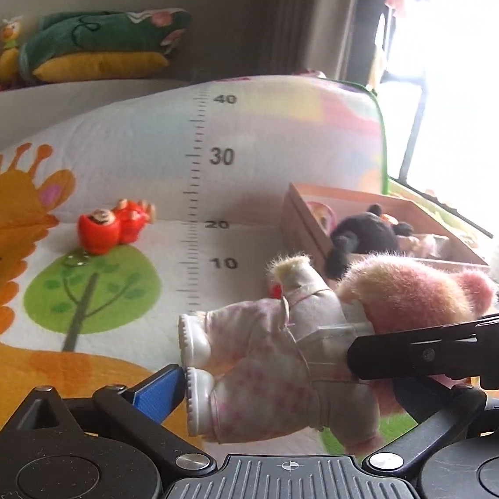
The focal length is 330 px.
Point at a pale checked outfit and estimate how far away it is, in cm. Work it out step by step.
Location: (288, 348)
Edges: (183, 364), (346, 352)
Apparent span = sqrt((346 - 183)^2 + (364 - 352)^2) = 163 px
Physical span: about 6.9 cm
Depth = focal length * physical span / apparent span = 330 * 6.9 / 163 = 14.0 cm
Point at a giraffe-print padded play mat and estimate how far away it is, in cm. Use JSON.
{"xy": [47, 278], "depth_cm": 26.8}
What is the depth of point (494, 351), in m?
0.092
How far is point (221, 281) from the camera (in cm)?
32.4
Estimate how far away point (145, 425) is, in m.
0.073
